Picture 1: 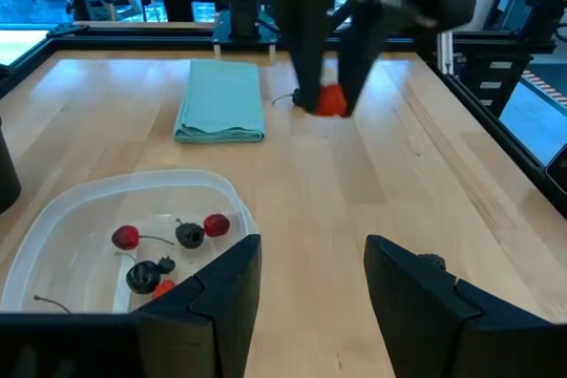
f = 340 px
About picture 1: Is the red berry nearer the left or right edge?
left
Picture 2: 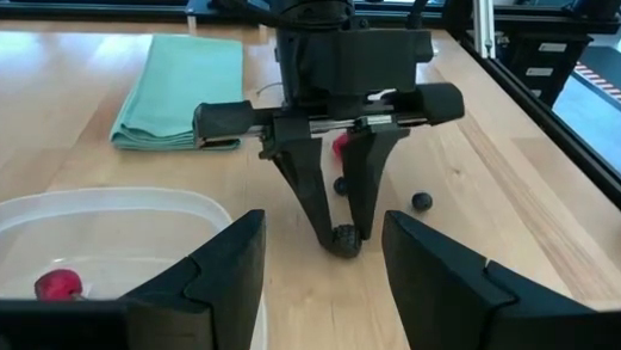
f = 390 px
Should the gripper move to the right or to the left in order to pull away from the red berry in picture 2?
right
